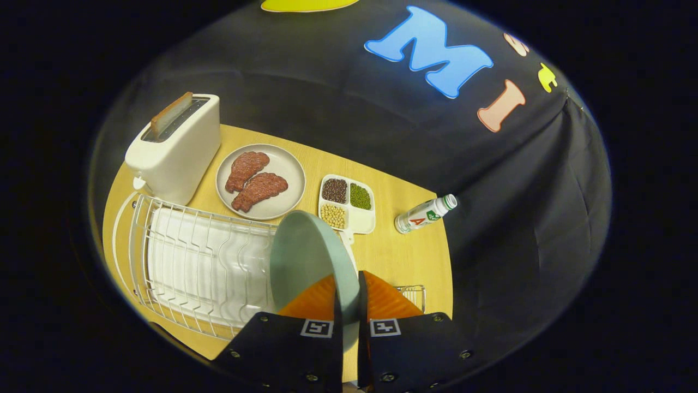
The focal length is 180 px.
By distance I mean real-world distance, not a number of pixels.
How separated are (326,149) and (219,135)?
0.383 metres

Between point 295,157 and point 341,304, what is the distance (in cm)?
44.8

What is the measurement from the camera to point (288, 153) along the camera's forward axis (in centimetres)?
41.1

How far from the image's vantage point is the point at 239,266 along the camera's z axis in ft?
0.835

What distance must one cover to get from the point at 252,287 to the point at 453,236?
102.5cm

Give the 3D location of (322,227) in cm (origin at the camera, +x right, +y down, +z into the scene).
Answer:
(-2.5, 2.1, 13.8)

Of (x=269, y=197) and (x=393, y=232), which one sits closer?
(x=269, y=197)

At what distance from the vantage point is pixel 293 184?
39.9 cm

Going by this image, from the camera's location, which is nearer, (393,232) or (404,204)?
(393,232)

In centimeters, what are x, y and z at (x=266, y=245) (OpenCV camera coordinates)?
(-16.4, 9.1, 29.9)

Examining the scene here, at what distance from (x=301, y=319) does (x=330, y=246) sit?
6.3 centimetres

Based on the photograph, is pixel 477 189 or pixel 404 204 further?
pixel 477 189

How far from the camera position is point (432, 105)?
440mm

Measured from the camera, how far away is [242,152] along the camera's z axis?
352 mm

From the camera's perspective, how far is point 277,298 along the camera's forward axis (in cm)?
20.6

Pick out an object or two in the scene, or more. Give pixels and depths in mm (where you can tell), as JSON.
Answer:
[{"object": "wire basket", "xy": [413, 295]}, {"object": "small divided dish", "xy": [347, 203], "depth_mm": 448}, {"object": "small white bottle", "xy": [426, 214], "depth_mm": 423}, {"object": "pale green plate", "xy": [306, 256]}, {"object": "white wire dish rack", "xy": [201, 262]}, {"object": "wooden table", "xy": [406, 256], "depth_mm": 489}]

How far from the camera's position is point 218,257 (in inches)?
9.39

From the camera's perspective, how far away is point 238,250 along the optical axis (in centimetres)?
26.6
